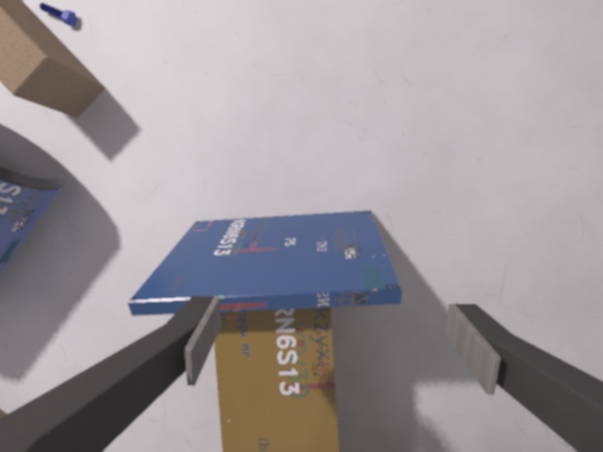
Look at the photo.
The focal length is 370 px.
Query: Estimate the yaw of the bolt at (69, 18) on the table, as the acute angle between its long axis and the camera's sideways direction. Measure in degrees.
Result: 23
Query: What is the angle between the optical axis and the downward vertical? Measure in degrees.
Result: 5
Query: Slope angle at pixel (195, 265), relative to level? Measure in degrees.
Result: 71
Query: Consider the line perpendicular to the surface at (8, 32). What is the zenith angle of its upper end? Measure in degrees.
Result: 0
